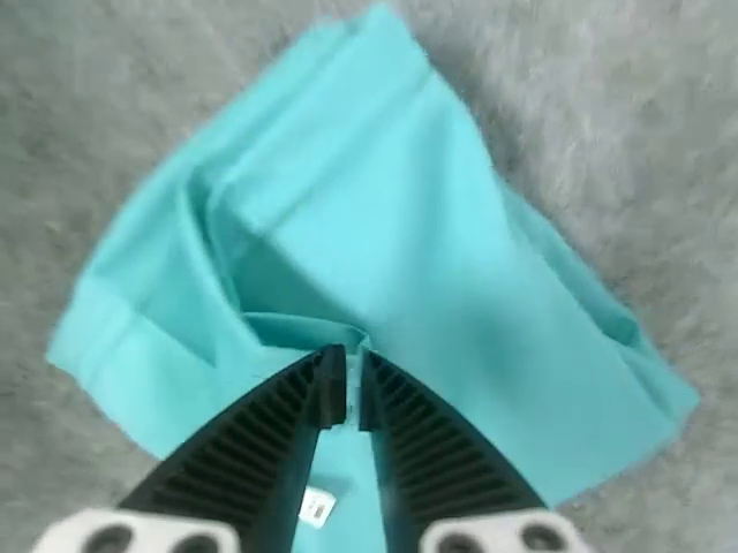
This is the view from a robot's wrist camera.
**Determine whether point (476, 464) is positioned at a distance of less than 68 mm from the camera. Return a boolean.**
false

**If I'm looking through this camera, how far away is point (97, 23) (mm)? Digits only.**
149

**How far back from the lens is point (32, 411) (mm)? Digits only.**
183

**Could you estimate how far point (20, 470) is from the camera (mm)? Digits only.**
190

**How much depth separates point (317, 396) from point (87, 235) (mm)? Digits only.**
50

